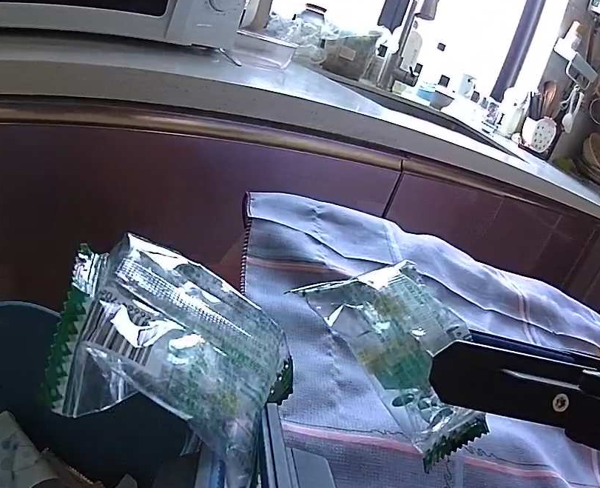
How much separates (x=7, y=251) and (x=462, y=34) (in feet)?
5.572

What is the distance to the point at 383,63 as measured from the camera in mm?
1212

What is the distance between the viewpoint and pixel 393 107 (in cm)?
123.8

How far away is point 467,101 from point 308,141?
3.645ft

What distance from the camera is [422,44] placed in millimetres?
1292

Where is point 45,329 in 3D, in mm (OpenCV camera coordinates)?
(-185, 59, 290)

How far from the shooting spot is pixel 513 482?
23.4 centimetres

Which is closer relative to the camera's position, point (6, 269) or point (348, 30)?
point (6, 269)

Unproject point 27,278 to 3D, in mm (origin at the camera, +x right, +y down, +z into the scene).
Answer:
(-366, 39, 535)

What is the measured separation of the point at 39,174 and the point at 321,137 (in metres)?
0.387

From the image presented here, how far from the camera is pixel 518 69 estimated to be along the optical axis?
1759 millimetres

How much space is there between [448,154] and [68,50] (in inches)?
25.06

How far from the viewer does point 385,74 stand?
4.077 ft

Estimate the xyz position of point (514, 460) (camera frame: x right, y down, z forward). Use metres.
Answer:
(0.144, 0.133, 0.247)

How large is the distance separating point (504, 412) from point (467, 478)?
140 millimetres

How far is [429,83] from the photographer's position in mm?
1370

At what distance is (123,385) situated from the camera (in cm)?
8.7

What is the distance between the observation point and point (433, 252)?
45.1cm

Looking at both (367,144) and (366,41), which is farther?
(366,41)

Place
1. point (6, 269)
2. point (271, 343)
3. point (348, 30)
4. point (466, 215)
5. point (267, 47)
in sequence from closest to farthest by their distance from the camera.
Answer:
point (271, 343), point (6, 269), point (267, 47), point (466, 215), point (348, 30)

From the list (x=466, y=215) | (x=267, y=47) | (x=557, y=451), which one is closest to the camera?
(x=557, y=451)

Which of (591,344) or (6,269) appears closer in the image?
(591,344)

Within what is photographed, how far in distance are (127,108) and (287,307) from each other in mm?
336
